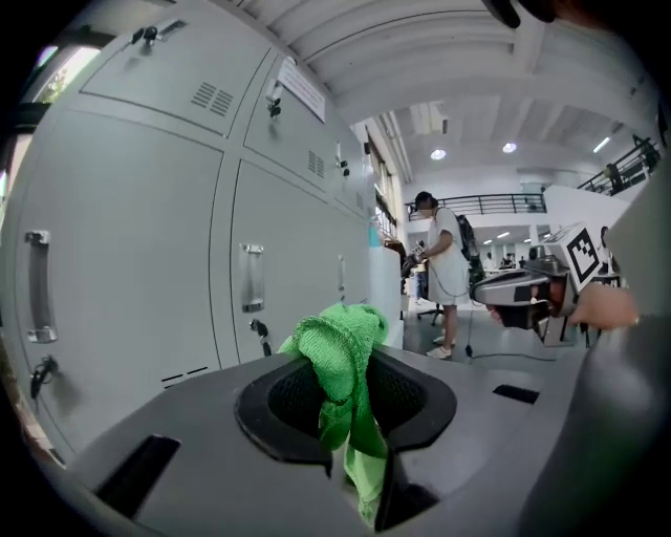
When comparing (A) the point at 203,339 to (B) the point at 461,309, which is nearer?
(A) the point at 203,339

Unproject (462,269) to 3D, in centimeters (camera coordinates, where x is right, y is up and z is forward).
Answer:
(105.8, -0.4, 114.1)

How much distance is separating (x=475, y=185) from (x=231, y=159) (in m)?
7.386

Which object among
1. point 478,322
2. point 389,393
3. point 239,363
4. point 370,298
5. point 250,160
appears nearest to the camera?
point 389,393

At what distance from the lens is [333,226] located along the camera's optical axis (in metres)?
0.465

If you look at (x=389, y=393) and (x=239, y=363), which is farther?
(x=239, y=363)

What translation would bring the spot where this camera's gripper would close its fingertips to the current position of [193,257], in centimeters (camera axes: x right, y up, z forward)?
(-19.6, 6.8, 5.3)

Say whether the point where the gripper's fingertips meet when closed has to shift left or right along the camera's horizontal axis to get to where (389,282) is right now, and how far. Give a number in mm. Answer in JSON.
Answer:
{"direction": "right", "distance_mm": 272}

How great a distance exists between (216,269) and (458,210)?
702.0 centimetres

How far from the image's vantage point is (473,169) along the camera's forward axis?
14.143 ft

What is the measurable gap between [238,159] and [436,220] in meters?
1.404

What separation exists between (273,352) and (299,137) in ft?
1.636

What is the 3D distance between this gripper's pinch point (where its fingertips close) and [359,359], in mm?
32

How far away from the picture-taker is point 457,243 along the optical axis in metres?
1.150

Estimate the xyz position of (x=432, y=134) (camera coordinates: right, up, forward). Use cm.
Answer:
(282.8, 402.1, 347.6)

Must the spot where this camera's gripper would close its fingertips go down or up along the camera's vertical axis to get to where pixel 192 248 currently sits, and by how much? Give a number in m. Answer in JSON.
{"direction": "up", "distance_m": 0.080}

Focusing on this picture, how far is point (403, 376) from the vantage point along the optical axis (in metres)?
0.062

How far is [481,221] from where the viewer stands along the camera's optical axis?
4.504 meters

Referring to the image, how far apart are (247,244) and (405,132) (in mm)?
5660

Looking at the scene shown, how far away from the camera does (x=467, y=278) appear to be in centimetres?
115.3

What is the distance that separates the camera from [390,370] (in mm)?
70

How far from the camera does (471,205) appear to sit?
4.637 metres

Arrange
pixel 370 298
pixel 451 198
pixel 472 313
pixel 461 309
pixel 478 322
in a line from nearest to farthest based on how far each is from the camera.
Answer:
pixel 370 298, pixel 478 322, pixel 472 313, pixel 461 309, pixel 451 198

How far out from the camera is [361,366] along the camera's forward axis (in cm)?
8.0

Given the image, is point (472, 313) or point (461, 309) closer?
point (472, 313)

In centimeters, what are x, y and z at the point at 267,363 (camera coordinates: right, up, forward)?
(-3.5, -4.7, 6.8)

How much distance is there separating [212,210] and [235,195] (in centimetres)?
4.7
